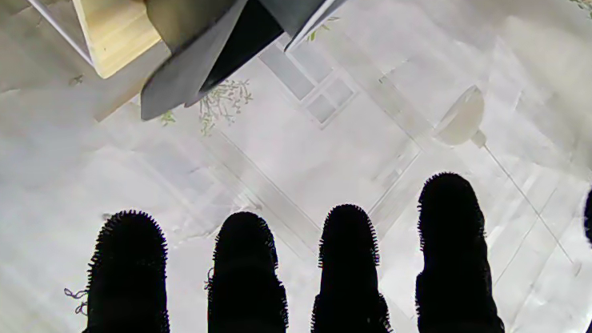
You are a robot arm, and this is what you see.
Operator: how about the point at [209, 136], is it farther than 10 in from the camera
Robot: yes
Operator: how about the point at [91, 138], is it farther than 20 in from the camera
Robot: yes
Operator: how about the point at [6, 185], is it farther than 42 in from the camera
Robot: no
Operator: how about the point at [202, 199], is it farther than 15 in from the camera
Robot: yes
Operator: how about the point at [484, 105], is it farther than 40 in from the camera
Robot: no
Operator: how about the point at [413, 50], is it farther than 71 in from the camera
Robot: no
